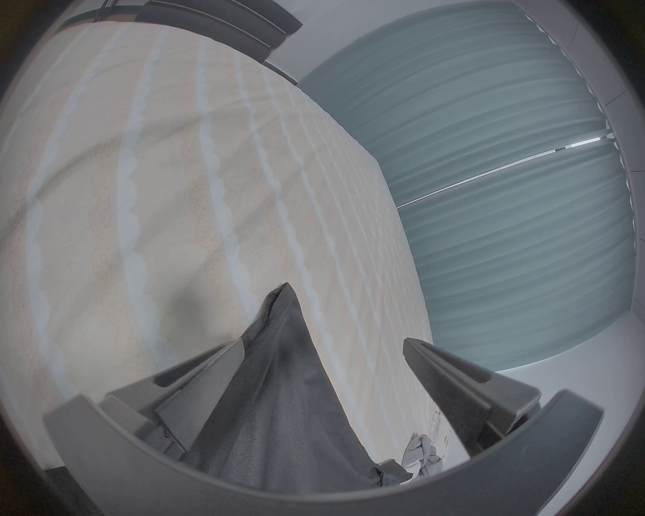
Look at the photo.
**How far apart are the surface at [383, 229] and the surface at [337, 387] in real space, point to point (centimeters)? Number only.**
49.1

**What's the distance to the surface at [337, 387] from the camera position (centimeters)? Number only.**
18.8

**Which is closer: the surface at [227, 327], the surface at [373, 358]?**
surface at [227, 327]

